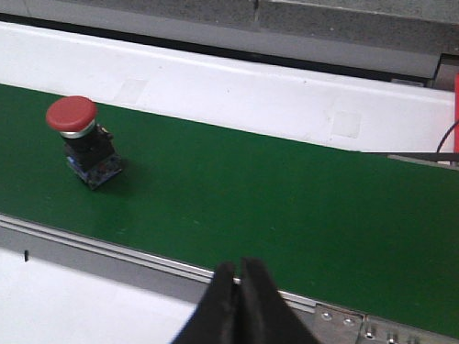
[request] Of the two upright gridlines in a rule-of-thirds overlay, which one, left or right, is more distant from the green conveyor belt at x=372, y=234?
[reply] left
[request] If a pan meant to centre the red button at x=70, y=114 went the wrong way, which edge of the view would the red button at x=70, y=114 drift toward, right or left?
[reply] left
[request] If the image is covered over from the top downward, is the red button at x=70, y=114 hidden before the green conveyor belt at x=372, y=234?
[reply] yes
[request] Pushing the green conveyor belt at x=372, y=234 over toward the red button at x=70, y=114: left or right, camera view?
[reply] left
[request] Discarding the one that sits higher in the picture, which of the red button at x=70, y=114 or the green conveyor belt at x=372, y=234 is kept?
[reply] the green conveyor belt
